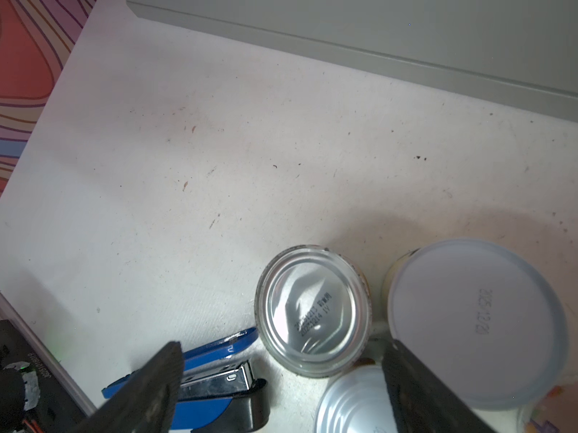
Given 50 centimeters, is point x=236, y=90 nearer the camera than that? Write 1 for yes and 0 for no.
1
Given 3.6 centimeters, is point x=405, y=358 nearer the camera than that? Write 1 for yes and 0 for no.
0
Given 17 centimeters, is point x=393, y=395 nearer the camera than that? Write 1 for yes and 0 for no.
1
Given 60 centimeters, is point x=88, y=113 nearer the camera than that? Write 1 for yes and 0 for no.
1
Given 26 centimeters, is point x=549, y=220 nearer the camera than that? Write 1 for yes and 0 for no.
1
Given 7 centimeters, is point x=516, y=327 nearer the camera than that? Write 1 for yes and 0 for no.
0
